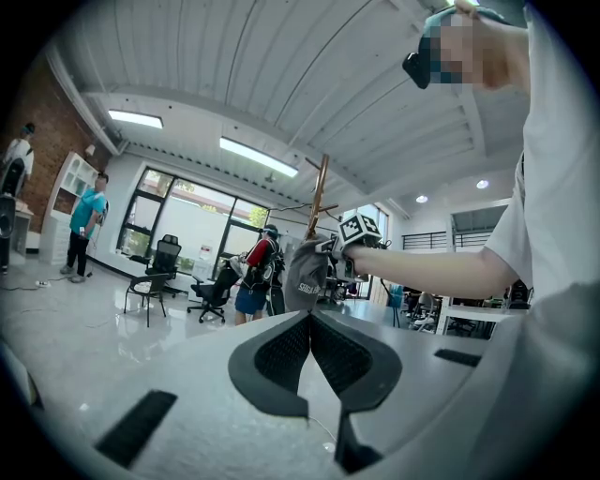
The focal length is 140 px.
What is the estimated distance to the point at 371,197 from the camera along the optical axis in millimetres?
2518

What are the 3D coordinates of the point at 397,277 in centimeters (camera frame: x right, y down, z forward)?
(19.8, 8.0, 26.1)

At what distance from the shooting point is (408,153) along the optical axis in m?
1.55

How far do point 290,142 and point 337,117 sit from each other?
0.67m

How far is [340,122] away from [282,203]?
2.56 metres

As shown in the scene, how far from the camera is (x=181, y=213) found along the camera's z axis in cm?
287.2

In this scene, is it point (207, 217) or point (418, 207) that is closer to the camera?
point (207, 217)

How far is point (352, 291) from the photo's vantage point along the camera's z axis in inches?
189.98

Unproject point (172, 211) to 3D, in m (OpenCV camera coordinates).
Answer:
(-3.234, -0.715, 2.741)

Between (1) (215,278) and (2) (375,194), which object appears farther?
(1) (215,278)

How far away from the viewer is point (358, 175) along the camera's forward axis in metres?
2.36

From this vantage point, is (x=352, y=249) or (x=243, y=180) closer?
(x=352, y=249)

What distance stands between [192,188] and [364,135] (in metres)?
3.93

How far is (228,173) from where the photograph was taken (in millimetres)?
3066

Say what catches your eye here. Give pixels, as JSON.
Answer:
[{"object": "cap", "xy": [302, 273]}]

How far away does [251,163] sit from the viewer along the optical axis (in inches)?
101.98

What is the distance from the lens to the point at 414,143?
1.36 metres

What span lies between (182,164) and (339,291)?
568.6 cm
